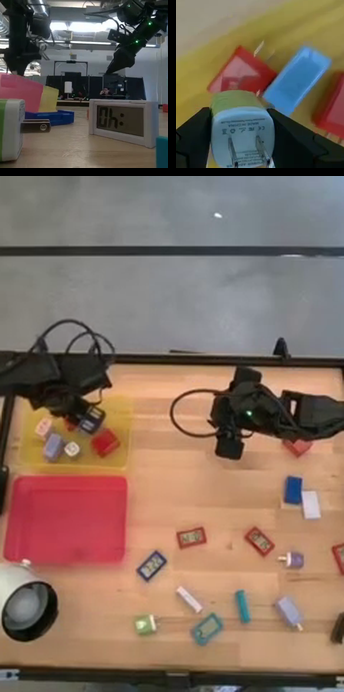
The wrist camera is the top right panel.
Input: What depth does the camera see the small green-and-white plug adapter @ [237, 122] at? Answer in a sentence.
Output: The range from the camera to the small green-and-white plug adapter @ [237, 122] is 8.6 cm.
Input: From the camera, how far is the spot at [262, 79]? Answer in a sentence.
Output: The range from the camera to the spot at [262, 79] is 18.2 cm.
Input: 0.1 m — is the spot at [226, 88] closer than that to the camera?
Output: No.
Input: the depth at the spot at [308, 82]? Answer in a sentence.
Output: Along the camera's viewing axis, the spot at [308, 82] is 16.3 cm out.
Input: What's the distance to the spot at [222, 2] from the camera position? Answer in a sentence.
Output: The spot at [222, 2] is at a depth of 20.5 cm.
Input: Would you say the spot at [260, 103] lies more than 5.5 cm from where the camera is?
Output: Yes.
